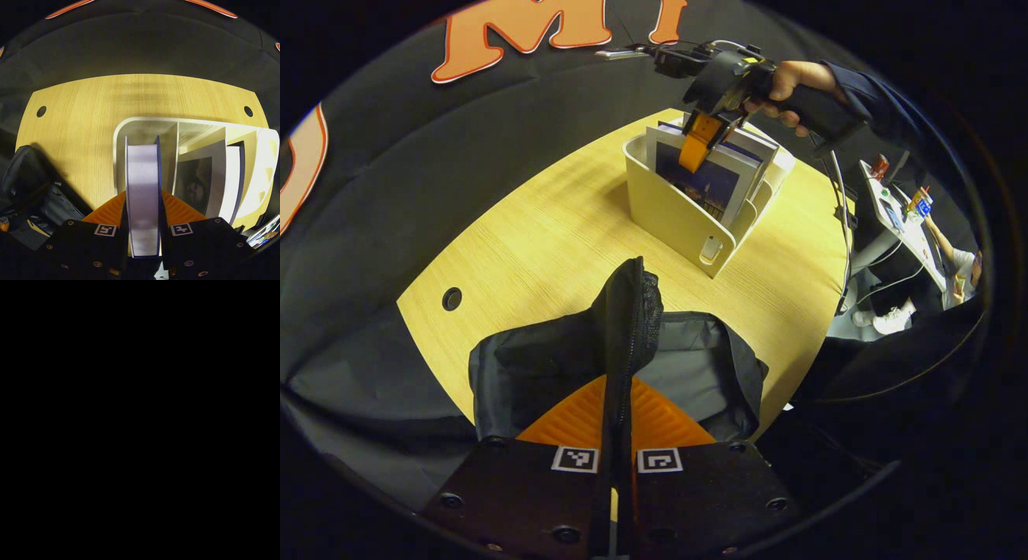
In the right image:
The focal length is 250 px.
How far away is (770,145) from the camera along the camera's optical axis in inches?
11.52

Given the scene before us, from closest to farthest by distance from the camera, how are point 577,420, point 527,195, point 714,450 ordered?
1. point 714,450
2. point 577,420
3. point 527,195

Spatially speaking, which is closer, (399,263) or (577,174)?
(399,263)

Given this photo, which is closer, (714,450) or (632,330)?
(714,450)

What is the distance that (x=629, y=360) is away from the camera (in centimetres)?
12.3

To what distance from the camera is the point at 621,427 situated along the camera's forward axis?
0.084 metres

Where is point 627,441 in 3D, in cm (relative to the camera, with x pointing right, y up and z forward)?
(-0.7, -6.8, 7.4)

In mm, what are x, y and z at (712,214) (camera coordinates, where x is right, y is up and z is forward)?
(94, 115, 368)

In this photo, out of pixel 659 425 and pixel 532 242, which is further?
pixel 532 242

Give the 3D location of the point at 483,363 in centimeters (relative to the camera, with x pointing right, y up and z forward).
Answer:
(-24.6, -14.2, 28.5)

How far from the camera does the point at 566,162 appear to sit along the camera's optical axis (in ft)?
1.857

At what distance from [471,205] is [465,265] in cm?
15.7

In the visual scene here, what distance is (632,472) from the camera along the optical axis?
56 millimetres

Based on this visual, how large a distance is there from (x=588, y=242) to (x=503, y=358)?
286 mm

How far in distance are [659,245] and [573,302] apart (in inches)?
8.04

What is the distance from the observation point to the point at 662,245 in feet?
1.569

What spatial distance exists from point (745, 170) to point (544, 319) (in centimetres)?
40.3

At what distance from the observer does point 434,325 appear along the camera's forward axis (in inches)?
14.18

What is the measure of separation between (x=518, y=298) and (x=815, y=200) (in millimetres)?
813

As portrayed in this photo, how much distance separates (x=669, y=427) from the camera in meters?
0.085

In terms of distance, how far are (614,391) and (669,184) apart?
314 millimetres

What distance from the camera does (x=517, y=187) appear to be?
1.688 feet

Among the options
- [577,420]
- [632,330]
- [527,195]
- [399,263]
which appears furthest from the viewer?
[527,195]
